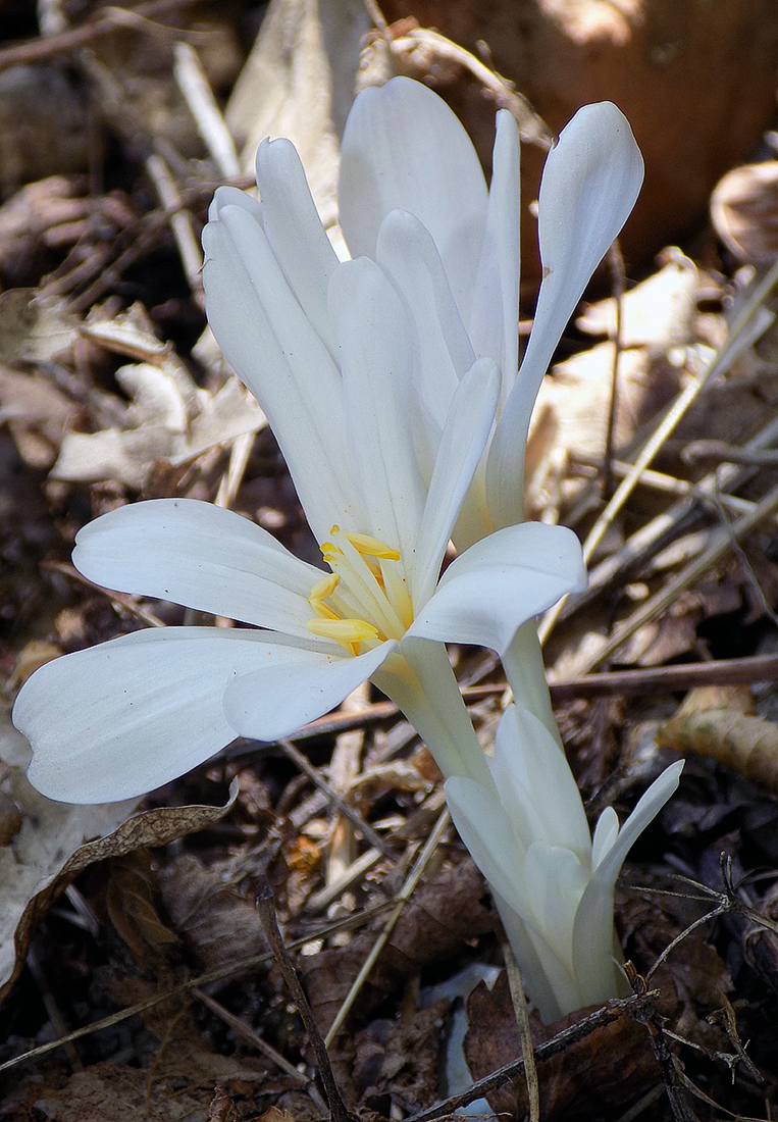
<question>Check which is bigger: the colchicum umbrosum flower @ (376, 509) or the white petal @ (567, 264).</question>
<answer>the colchicum umbrosum flower</answer>
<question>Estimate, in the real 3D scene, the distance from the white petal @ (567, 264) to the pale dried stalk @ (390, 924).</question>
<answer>0.069 m</answer>
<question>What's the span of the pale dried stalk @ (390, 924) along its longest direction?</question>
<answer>0.027 m</answer>
